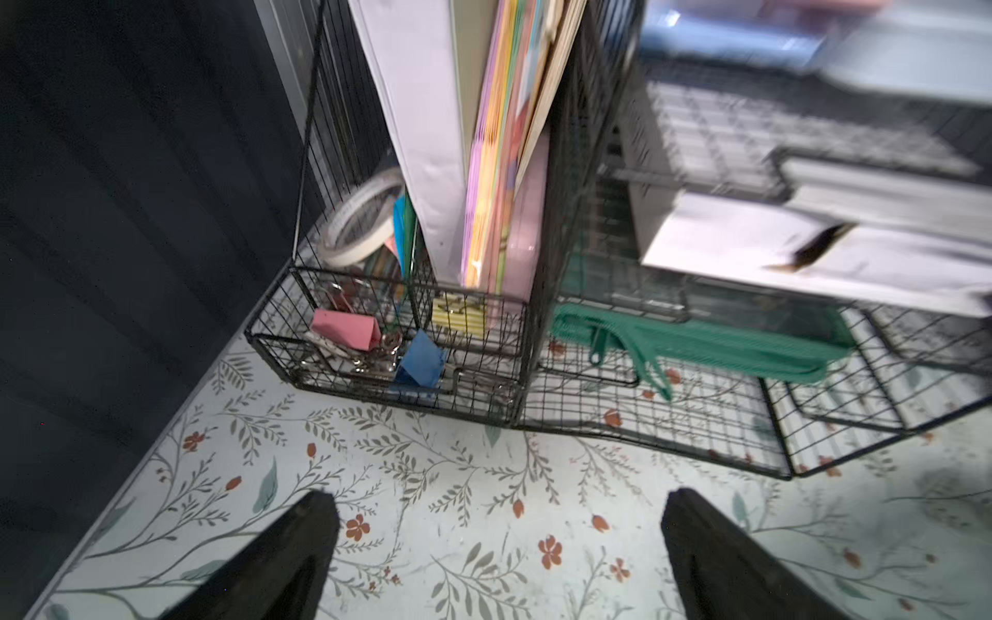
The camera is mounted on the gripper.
How far does the arm still need to advance before the fingertips are even with the floral cover seen at (x=455, y=484)? No need to be exact. Don't use digits.
Answer:
eleven centimetres
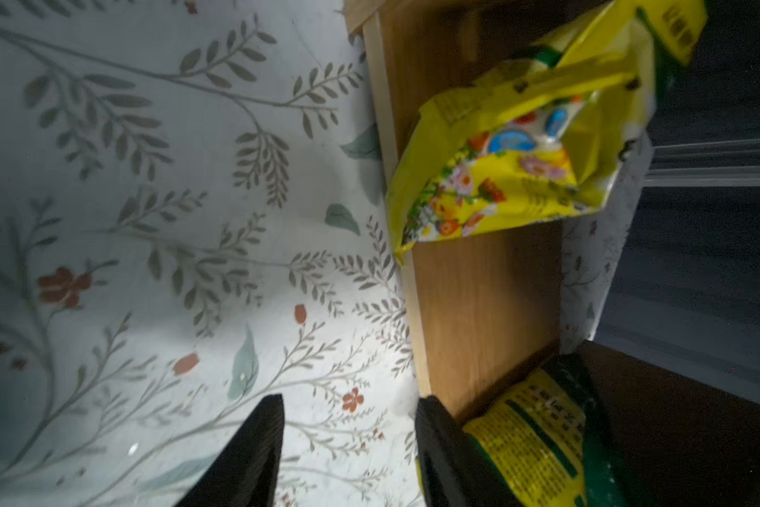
How far does the arm still need to advance before the fingertips are even with the yellow-and-green bag seen at (x=531, y=439)? No need to be exact. Don't use digits.
Answer:
five centimetres
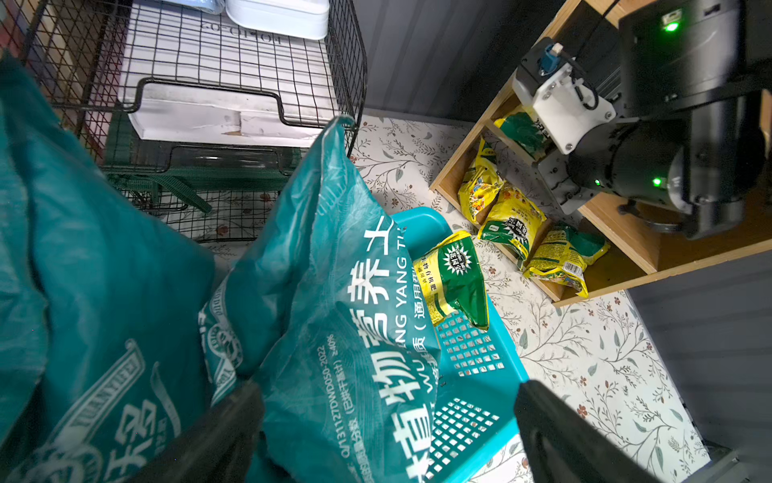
How far does the arm still need to advance before the fingertips are even with the soil bag seen at (x=334, y=327)? No need to be exact. Don't use digits.
Answer:
six centimetres
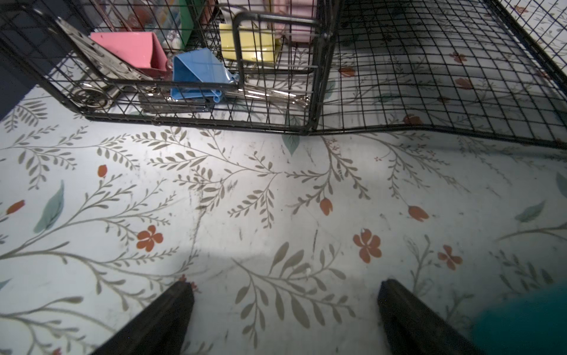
How far does the arm still need to advance before the fingertips are even with the pink clip seen at (x=131, y=49)? No need to be exact. Don't use digits.
Answer:
eleven centimetres
